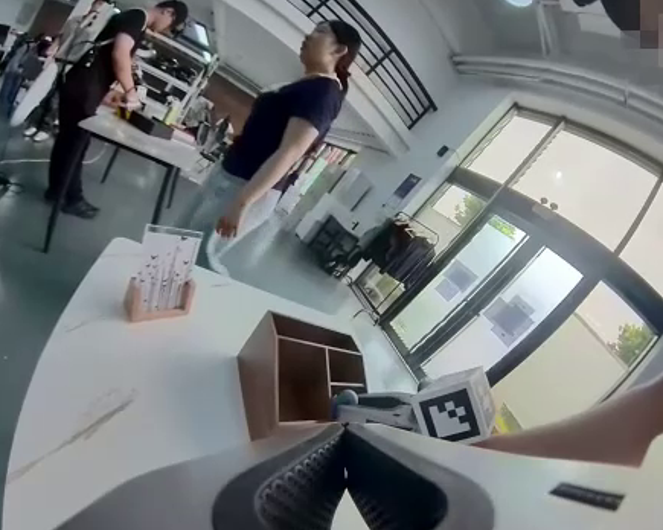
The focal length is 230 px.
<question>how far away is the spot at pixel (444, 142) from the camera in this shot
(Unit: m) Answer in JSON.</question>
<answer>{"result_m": 3.604}</answer>
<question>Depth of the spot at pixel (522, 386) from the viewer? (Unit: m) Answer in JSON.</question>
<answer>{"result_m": 1.803}</answer>
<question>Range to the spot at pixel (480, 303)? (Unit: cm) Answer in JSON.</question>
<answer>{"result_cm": 252.7}</answer>
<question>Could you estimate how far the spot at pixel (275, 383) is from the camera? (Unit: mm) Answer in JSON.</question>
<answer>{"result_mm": 256}</answer>
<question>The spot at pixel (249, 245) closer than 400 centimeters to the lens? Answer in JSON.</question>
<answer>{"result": true}</answer>
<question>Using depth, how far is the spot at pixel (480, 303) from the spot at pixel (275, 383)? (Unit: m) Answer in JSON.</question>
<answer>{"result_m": 2.991}</answer>
